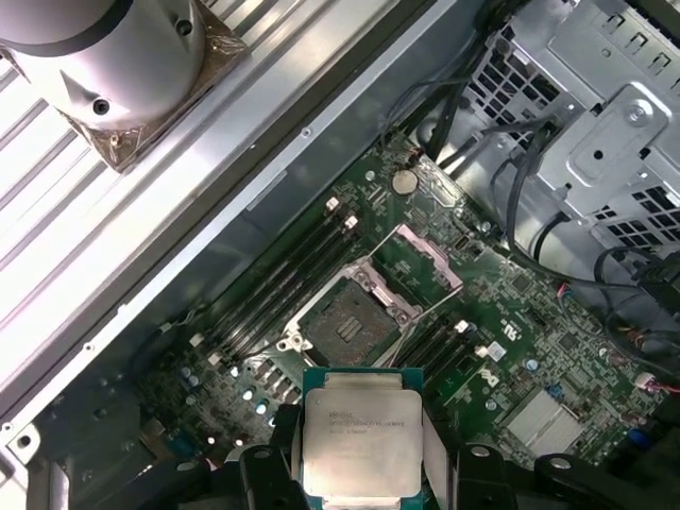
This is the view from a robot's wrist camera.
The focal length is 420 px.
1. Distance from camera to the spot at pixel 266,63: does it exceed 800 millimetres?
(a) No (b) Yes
a
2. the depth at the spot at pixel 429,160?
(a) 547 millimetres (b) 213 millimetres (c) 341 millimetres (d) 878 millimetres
c
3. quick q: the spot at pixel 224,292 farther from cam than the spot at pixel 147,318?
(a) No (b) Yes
b
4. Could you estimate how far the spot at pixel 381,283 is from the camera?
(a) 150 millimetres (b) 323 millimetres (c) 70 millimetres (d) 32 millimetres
b
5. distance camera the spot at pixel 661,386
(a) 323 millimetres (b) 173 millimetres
a
